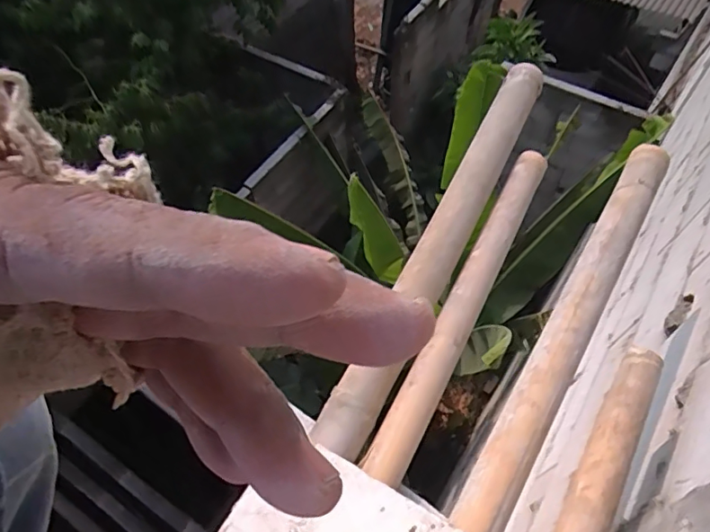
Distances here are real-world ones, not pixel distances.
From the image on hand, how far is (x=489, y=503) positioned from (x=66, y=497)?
6.721 feet

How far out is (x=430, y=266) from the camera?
2.392ft

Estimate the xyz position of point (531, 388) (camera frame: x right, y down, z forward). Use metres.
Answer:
(0.210, 0.146, 0.638)

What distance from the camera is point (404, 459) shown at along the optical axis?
2.067 feet

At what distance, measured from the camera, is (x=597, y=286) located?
703mm

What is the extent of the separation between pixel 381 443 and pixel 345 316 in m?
0.587

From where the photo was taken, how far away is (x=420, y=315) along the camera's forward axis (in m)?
0.097

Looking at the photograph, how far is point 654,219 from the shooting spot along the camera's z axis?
1.655 meters

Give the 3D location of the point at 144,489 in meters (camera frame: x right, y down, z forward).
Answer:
(-0.812, 0.861, 2.062)

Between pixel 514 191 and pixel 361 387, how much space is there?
0.376 metres

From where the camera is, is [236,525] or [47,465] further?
[236,525]

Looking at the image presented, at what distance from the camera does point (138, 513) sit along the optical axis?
6.710 feet

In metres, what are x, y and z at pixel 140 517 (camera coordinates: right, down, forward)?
(-0.817, 0.957, 2.039)

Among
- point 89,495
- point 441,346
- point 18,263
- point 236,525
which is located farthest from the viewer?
point 89,495

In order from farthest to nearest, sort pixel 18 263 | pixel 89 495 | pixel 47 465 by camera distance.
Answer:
pixel 89 495
pixel 47 465
pixel 18 263

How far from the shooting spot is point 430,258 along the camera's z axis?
0.731m

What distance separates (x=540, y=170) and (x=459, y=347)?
32.7cm

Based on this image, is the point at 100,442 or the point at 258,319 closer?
the point at 258,319

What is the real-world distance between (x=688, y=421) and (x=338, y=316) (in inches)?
29.49

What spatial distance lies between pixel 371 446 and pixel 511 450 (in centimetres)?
16.1

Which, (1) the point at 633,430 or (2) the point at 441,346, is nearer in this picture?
(1) the point at 633,430

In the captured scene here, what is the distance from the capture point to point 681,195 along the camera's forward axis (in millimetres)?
1494

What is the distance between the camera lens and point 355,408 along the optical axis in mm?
646
